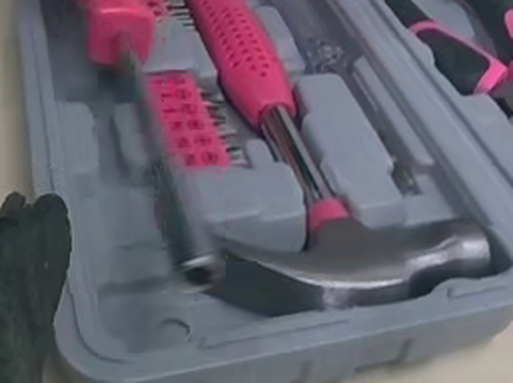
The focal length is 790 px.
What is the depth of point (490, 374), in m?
0.202
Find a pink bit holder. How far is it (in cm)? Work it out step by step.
Position in the image: (186, 118)
Edges: (162, 129), (209, 113)
Size in the image = √((209 - 162)² + (129 - 113)²) = 50 px
True size ≈ 1.6 cm
Depth = focal length × true size / size in the image = 790 × 1.6 / 50 = 25.3 cm
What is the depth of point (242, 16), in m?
0.281
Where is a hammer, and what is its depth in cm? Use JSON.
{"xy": [350, 254], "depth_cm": 20.5}
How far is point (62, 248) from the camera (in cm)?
10.3
